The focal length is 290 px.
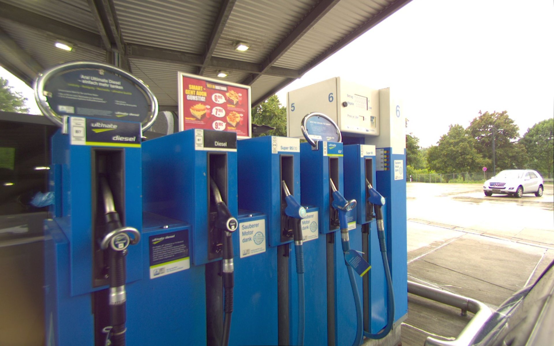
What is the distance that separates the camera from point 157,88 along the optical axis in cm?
107

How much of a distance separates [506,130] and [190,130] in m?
61.8

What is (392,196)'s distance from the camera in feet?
54.9

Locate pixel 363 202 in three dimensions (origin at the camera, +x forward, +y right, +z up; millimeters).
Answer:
(13226, 4144, -1476)

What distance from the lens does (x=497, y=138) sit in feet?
180

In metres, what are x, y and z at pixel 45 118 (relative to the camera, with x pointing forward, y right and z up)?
(1.96, -1.56, 0.34)

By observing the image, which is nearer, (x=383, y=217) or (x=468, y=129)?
(x=383, y=217)

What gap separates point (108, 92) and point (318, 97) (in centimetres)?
773

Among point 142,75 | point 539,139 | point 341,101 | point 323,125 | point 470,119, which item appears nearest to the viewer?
point 142,75

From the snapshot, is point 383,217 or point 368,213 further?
point 368,213

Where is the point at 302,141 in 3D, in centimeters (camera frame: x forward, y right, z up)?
(175, 18, 17)

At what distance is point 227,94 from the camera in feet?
4.90

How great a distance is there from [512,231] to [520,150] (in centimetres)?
5389

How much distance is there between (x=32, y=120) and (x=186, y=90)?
4.16ft

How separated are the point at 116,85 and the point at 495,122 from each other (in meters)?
63.0

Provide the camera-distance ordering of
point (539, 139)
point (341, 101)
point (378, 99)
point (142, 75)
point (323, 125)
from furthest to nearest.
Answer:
point (539, 139)
point (378, 99)
point (341, 101)
point (323, 125)
point (142, 75)

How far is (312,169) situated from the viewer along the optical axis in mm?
1688

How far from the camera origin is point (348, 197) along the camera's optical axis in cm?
1560

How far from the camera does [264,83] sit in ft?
5.25

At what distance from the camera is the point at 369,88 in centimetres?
184

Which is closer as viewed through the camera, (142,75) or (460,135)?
(142,75)

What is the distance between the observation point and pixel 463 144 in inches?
1877

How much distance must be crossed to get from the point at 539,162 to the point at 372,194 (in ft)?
160
